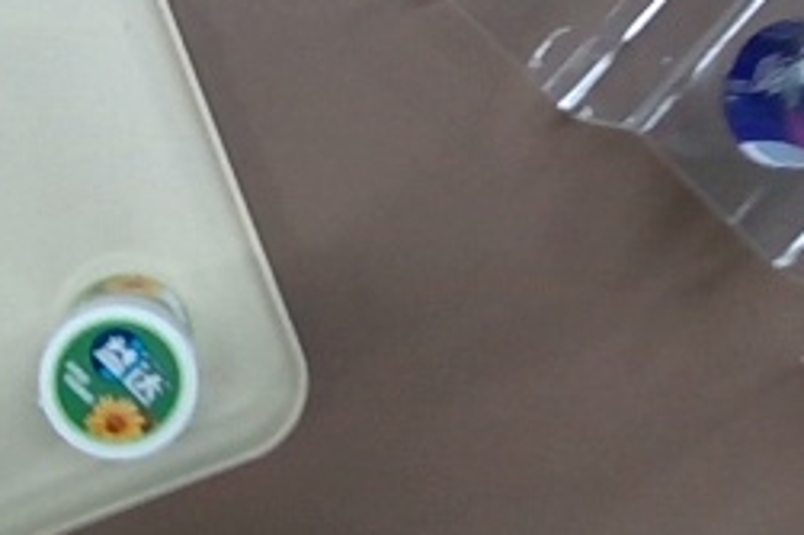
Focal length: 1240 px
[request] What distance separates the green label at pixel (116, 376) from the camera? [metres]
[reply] 0.421 metres
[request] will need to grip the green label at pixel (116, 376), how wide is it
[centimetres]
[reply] 4.2 centimetres
